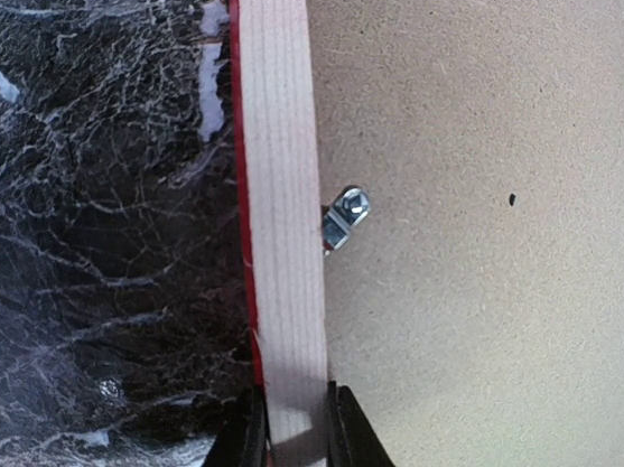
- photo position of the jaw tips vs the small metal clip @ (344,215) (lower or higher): Lower.
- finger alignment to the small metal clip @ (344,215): Right by 1.1 centimeters, up by 4.6 centimeters.
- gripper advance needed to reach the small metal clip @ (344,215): 2.0 centimeters.
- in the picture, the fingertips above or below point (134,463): Above.
